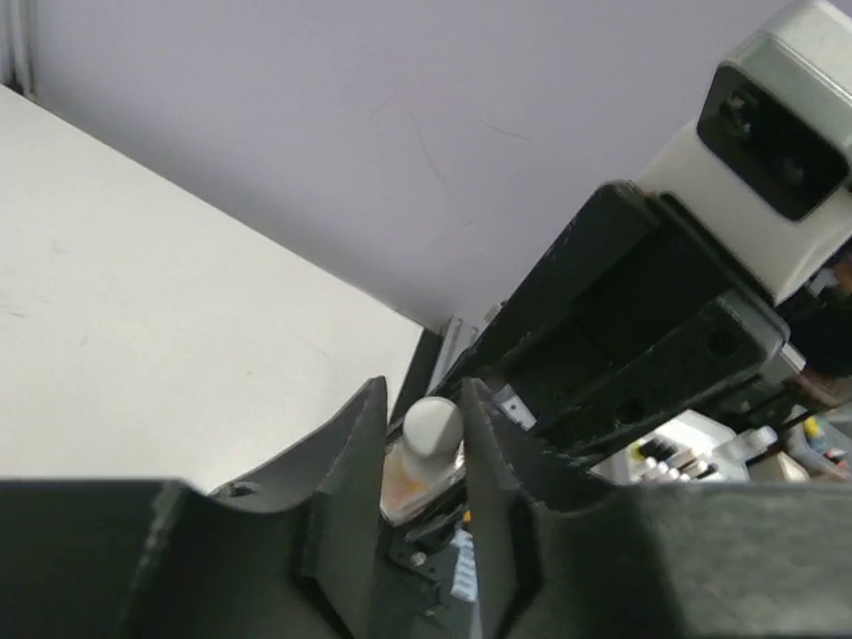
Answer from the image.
the white cylindrical cap @ (433, 425) offset from gripper (L/R) (mm; count left as positive): -3
